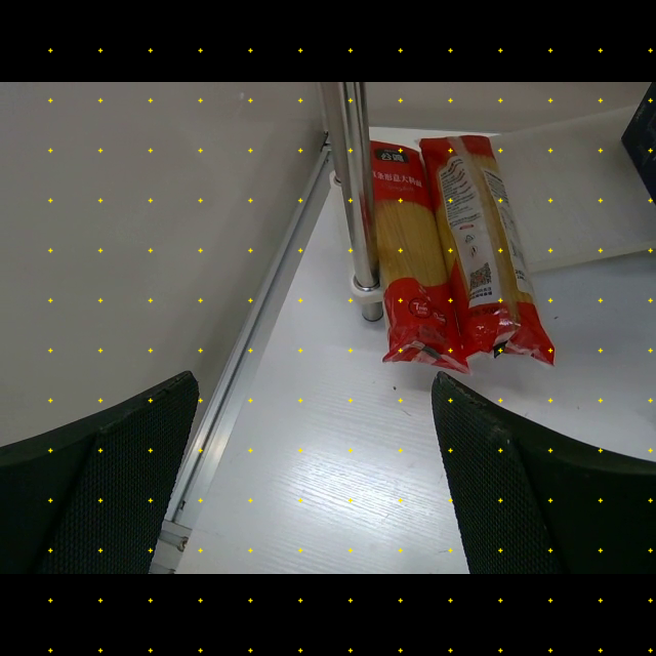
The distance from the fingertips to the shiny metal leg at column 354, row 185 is 196 mm.
